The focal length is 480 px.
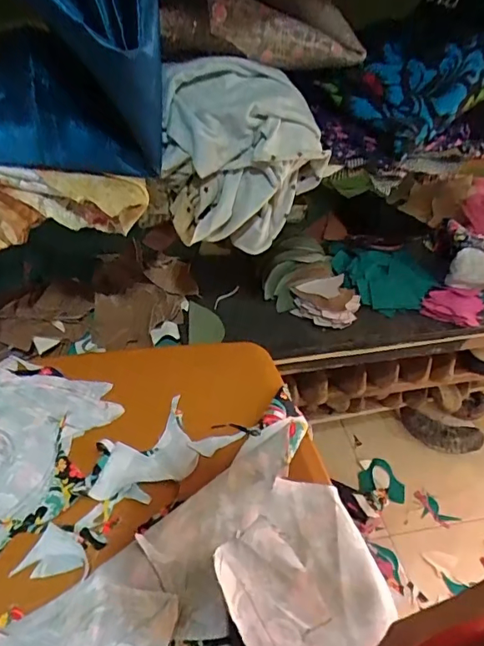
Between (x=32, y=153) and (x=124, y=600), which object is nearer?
(x=124, y=600)

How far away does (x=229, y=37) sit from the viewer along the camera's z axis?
514 millimetres

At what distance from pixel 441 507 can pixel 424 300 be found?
66.8cm

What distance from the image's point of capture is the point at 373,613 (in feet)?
1.229

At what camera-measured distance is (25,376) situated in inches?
19.69

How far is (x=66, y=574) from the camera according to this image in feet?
1.252

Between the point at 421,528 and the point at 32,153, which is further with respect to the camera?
the point at 421,528

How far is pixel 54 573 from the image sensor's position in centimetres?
38.2

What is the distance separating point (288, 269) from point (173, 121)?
319 millimetres

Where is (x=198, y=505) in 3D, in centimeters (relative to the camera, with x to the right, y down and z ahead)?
(-3.7, 15.5, 41.1)

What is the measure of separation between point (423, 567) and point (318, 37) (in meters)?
1.080

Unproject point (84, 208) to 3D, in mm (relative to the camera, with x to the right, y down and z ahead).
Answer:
(-160, -117, 492)

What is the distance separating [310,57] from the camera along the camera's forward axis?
23.05 inches

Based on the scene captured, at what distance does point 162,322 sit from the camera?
0.704 meters

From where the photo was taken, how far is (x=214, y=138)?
494 millimetres

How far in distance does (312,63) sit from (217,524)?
53.7 cm

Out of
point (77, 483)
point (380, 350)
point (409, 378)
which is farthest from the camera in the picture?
point (409, 378)

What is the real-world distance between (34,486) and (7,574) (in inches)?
2.80

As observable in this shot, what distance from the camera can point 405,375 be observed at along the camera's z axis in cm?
96.9

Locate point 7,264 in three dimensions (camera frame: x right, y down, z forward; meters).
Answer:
(-0.355, -0.088, 0.731)

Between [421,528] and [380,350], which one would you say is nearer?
[380,350]

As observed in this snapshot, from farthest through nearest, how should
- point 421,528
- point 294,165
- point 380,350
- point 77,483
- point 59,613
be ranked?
point 421,528
point 380,350
point 294,165
point 77,483
point 59,613

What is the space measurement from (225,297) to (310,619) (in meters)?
0.485
